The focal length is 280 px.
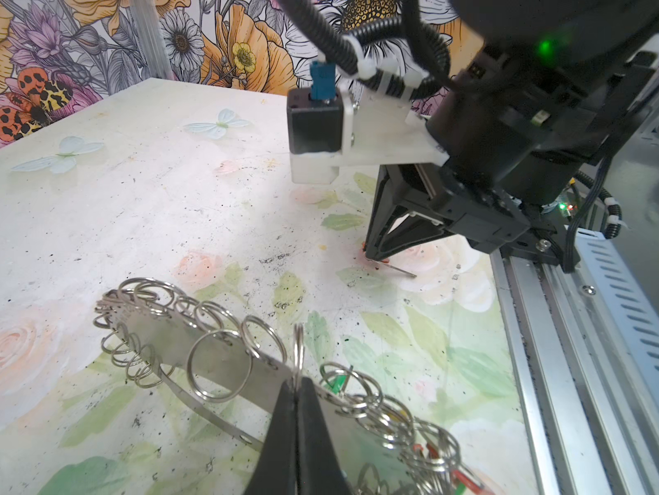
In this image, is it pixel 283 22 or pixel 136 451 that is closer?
pixel 136 451

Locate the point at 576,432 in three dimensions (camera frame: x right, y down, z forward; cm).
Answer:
(16.5, 11.7, 21.3)

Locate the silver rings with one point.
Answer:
(219, 368)

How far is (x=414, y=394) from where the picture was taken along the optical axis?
21.2 centimetres

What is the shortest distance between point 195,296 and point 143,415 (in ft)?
0.302

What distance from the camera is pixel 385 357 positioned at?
0.228 m

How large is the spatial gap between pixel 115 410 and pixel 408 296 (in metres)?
0.246

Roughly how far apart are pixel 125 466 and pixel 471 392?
0.777ft

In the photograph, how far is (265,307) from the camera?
0.801 ft

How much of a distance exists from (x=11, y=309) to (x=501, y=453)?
0.395 meters

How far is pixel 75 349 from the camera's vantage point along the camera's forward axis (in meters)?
0.201

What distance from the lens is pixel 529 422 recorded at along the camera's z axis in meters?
0.213

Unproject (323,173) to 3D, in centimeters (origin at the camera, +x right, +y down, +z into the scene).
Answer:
(-0.5, -4.3, 16.8)

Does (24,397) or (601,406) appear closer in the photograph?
(24,397)

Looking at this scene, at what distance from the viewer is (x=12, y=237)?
0.872 ft

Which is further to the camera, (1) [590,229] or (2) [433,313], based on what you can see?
(1) [590,229]

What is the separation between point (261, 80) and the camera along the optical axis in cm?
65.2

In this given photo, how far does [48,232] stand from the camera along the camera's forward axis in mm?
275
